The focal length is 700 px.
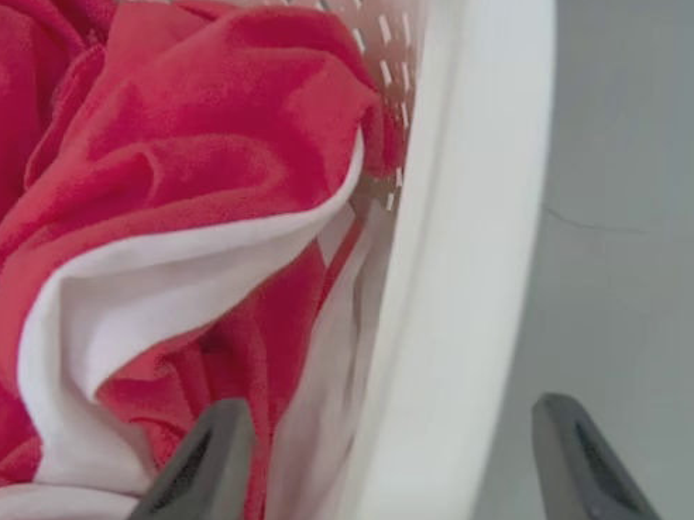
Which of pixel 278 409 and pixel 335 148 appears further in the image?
pixel 278 409

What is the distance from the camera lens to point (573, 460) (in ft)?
0.284

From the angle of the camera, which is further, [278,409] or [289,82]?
[278,409]

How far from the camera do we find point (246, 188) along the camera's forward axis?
0.375ft

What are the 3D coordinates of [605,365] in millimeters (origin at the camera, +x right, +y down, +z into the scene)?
(77, 32, 199)

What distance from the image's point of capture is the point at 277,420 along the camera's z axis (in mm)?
143

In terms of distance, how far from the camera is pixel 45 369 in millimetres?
110

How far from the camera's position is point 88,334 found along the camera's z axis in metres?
0.110

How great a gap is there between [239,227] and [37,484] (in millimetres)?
62

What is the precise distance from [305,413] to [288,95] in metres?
0.066

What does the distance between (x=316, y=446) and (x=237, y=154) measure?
0.065m

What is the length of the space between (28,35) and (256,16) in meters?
0.071

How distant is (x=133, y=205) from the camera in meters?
0.120

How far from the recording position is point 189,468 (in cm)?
8.5

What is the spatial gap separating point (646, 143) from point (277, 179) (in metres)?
0.147

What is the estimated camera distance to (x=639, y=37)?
0.223 metres

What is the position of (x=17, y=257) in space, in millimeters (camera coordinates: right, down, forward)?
(-55, 0, 119)

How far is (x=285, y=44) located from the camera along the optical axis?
0.133 meters

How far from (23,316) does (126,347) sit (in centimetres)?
1.8

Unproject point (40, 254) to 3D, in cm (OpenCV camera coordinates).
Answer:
(-4.9, 0.0, 11.4)
